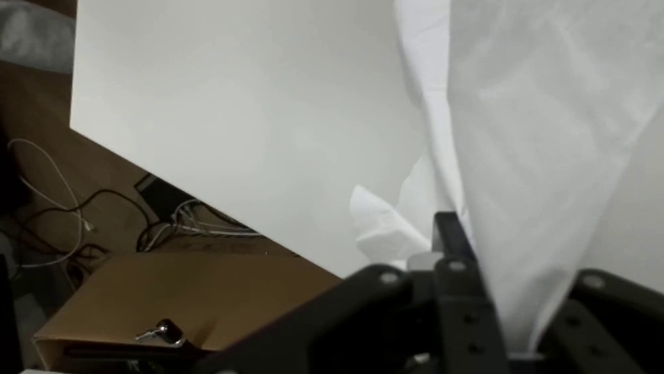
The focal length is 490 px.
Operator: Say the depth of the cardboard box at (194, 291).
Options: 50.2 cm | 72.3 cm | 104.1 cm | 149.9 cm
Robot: 104.1 cm
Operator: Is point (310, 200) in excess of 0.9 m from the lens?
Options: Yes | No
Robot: No
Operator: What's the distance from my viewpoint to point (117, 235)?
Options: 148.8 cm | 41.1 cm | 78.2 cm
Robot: 148.8 cm
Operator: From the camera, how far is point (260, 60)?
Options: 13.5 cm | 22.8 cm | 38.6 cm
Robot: 38.6 cm
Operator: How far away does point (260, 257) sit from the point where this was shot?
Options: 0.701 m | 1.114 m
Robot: 1.114 m
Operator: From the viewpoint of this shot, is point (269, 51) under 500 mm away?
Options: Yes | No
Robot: Yes
